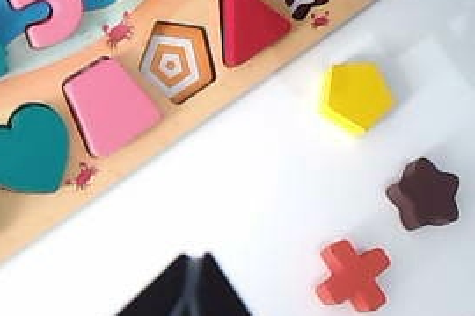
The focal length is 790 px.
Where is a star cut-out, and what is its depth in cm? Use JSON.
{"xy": [423, 195], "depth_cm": 37.2}
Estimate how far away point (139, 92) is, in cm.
33.0
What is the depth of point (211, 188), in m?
0.35
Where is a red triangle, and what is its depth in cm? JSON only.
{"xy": [254, 25], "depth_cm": 35.6}
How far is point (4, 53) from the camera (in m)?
0.31
